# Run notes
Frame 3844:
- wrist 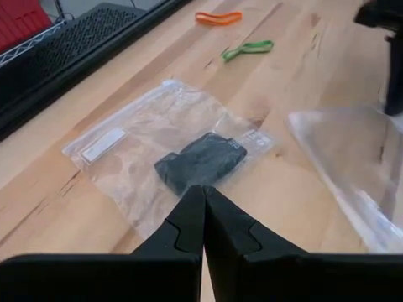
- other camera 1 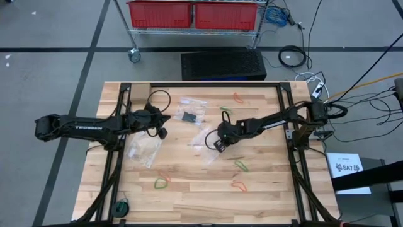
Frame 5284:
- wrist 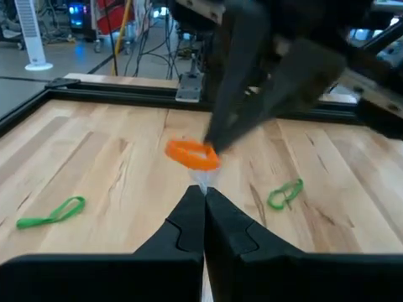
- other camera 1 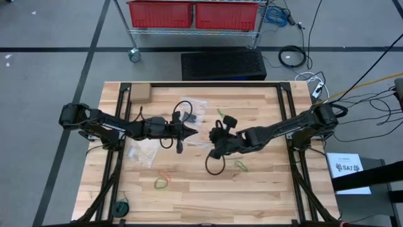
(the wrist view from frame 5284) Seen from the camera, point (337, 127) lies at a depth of 58 centimeters.
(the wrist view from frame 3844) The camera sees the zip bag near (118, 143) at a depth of 28 centimeters.
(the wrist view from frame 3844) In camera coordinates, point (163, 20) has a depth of 45 centimeters.
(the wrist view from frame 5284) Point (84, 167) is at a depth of 39 centimeters.
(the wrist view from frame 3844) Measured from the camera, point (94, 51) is 36 centimeters away.
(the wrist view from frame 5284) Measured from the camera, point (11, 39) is 334 centimeters away.
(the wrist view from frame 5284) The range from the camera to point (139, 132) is 49 centimeters.
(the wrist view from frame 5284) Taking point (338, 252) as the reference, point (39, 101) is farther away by 24 centimeters.
